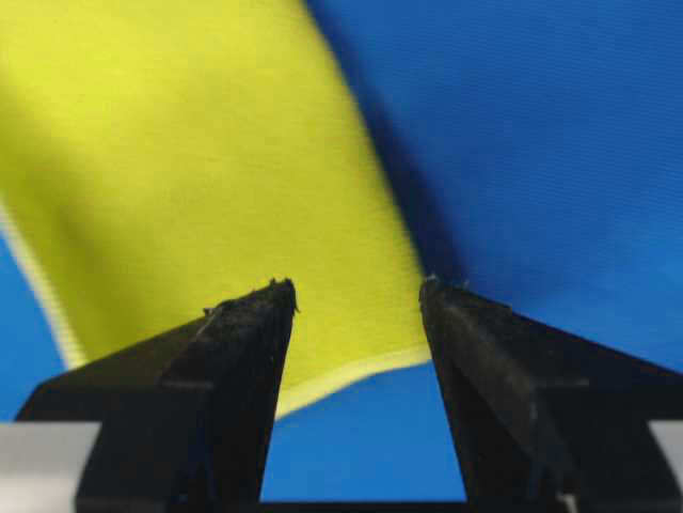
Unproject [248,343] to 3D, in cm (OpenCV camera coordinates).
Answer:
(-1.4, 1.2, 11.0)

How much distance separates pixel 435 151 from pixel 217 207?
0.078 metres

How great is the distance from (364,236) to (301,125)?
0.044 meters

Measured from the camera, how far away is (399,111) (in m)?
0.238

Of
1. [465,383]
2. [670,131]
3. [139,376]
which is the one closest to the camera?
[139,376]

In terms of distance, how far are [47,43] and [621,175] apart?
0.204m

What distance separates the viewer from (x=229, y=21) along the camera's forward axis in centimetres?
23.7

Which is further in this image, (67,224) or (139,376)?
(67,224)

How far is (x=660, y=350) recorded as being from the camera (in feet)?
0.734

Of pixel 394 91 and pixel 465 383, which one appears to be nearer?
pixel 465 383

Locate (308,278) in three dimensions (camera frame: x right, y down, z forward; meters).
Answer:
(-0.010, 0.004, 0.237)

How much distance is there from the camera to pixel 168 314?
248 mm

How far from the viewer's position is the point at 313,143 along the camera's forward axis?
0.235m

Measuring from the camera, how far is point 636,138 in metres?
0.220

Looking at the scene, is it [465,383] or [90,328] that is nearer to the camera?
[465,383]

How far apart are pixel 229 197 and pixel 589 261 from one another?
0.402ft

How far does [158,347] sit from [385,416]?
0.494 feet

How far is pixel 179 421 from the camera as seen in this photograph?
0.264ft

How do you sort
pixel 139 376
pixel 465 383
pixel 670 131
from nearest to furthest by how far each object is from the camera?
pixel 139 376
pixel 465 383
pixel 670 131

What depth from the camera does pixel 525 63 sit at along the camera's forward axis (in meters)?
0.227

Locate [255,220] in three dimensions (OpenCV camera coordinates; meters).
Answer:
(-0.028, -0.016, 0.240)

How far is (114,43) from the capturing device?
0.245 m
